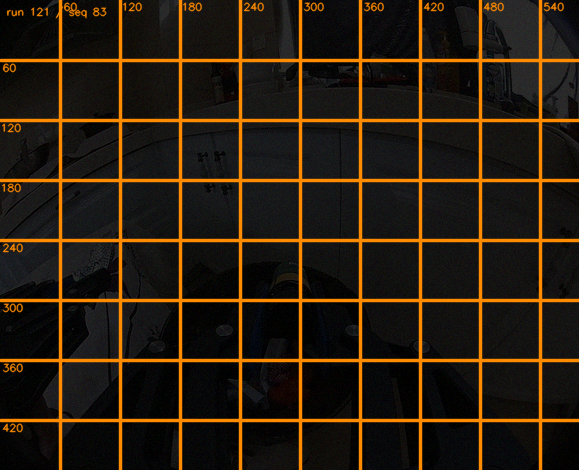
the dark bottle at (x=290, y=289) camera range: 10 cm
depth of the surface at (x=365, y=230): 38 cm
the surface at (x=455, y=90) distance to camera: 49 cm
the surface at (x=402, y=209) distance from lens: 32 cm
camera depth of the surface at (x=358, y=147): 31 cm
